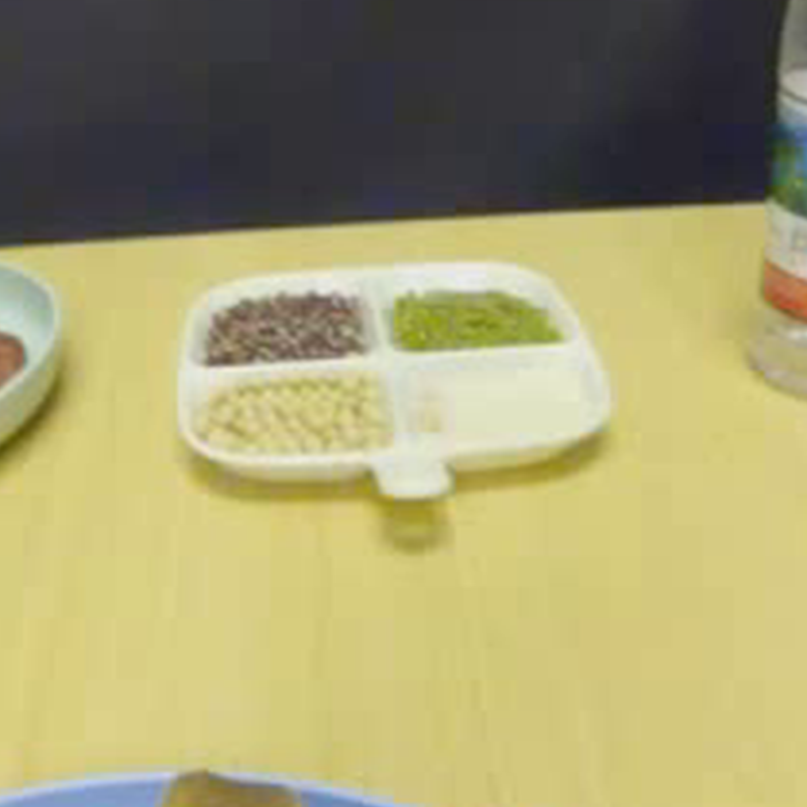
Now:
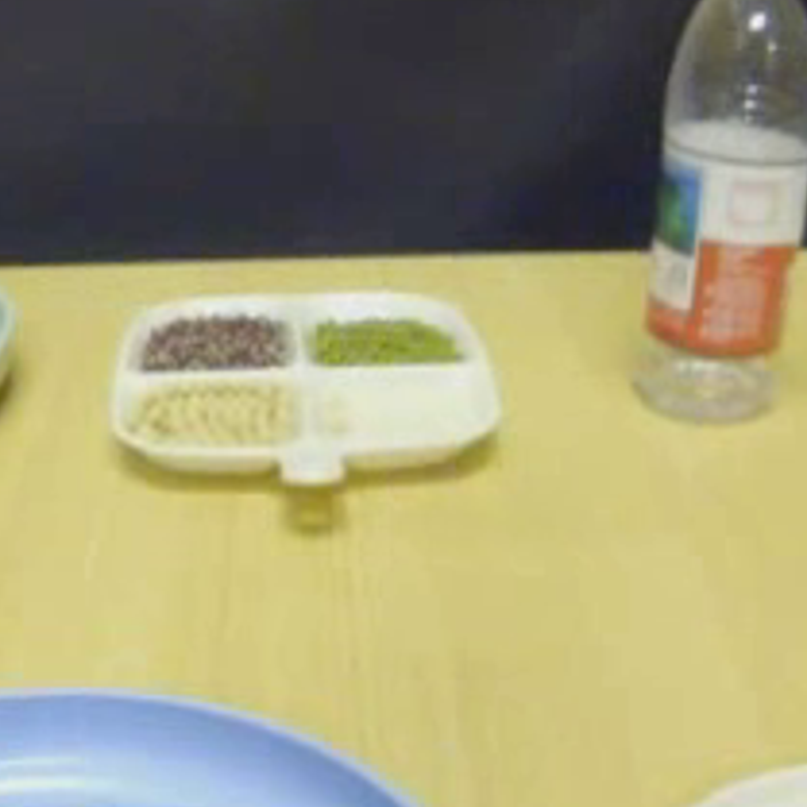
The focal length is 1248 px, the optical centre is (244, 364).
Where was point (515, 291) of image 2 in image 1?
[607, 255]
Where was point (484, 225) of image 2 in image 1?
[564, 180]
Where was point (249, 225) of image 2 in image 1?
[311, 190]
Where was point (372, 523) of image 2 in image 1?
[479, 532]
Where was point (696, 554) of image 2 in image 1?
out of view
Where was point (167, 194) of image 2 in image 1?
[217, 158]
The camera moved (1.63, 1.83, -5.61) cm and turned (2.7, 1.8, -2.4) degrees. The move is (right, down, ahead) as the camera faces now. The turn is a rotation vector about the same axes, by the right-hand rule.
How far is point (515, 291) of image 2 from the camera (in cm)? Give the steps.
Same point in image 1: (607, 255)
Lens distortion: too large to triangulate
Depth by eye ≈ 70.3 cm
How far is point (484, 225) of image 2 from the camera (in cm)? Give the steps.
Same point in image 1: (564, 180)
Lens distortion: too large to triangulate
Depth by eye ≈ 86.5 cm
